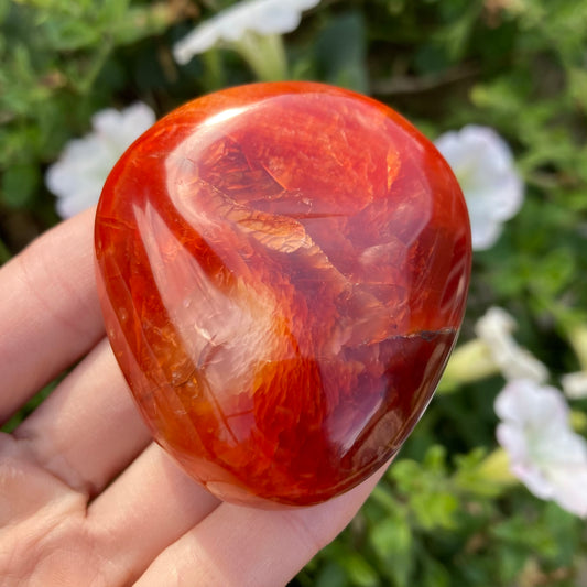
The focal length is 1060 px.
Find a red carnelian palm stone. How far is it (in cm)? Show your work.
Pixel: (281, 284)
Edges: (278, 502), (284, 83)
Size in pixels = √((284 - 278)² + (502 - 83)²) = 419 px
True size ≈ 6.5 cm
Depth = focal length · true size / size in pixels = 1060 · 6.5 / 419 = 16.4 cm
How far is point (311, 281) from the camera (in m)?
0.161
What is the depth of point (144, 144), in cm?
17.0
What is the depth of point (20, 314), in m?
0.194
